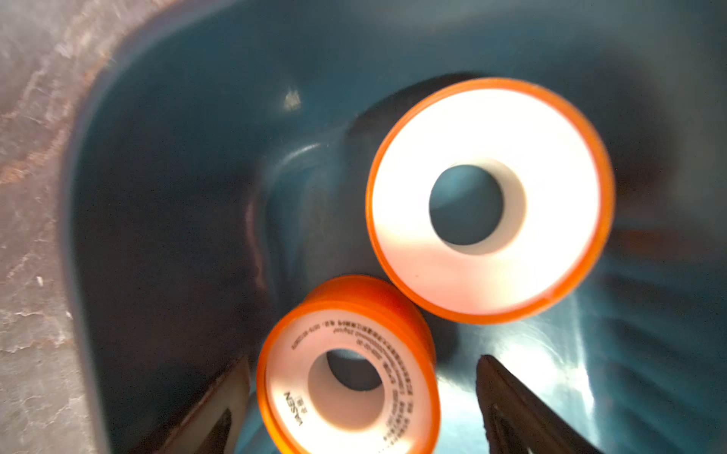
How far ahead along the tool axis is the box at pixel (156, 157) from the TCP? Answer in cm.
1.5 cm
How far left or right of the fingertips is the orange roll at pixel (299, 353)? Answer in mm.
left by 24 mm
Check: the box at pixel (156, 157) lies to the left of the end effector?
yes
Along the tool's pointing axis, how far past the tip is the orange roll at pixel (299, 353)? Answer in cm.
0.6 cm
